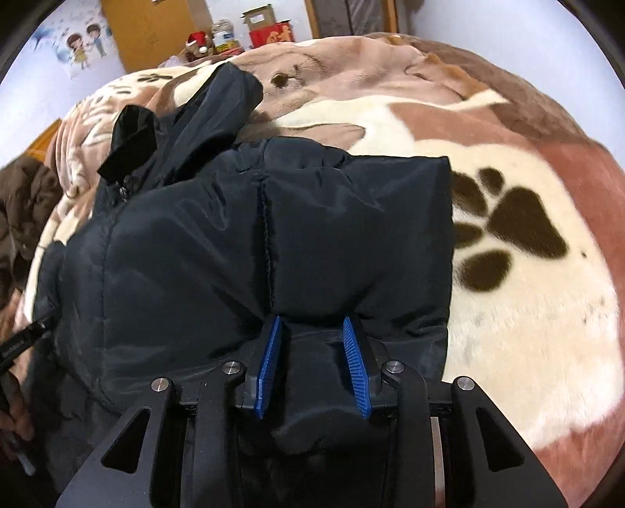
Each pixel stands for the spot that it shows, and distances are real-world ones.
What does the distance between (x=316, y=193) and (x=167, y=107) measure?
0.492 m

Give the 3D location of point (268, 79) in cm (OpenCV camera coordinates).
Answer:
(-7.7, -32.9, 33.6)

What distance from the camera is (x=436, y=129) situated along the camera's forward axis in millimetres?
204

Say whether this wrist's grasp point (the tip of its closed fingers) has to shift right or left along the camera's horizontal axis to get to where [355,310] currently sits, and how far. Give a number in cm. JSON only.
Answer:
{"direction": "right", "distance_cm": 2.1}

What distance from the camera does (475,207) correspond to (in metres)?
0.150

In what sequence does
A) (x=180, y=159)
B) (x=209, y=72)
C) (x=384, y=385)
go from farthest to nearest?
1. (x=209, y=72)
2. (x=180, y=159)
3. (x=384, y=385)

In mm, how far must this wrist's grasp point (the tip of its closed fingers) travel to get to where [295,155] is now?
117

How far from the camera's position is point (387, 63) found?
1.088 ft

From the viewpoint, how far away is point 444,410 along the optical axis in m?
0.058

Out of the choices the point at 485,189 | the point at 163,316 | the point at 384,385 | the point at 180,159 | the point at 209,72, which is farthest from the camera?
the point at 209,72

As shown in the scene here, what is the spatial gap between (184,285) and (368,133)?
22.7 cm

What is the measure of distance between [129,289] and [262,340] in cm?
8.0

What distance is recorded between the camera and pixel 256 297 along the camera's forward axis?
0.111 m

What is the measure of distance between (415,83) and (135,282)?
0.463m

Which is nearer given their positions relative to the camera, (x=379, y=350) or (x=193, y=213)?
(x=379, y=350)

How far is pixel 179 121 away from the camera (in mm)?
194

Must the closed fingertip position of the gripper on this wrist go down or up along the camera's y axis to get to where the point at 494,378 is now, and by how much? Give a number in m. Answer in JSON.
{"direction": "down", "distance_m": 0.030}

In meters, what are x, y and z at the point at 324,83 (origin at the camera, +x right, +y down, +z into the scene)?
(0.023, -0.301, 0.322)

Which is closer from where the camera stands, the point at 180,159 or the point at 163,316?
the point at 163,316

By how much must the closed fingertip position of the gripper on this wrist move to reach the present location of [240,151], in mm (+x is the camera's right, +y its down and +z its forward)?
(-60, -128, 48)

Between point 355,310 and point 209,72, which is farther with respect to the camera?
point 209,72

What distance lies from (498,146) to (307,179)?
21.5cm

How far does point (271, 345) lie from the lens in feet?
0.294

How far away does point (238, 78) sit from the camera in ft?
0.613

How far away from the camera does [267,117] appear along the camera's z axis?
0.302 meters

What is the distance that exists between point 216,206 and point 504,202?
20.6cm

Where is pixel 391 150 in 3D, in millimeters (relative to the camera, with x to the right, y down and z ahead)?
(75, -105, 199)
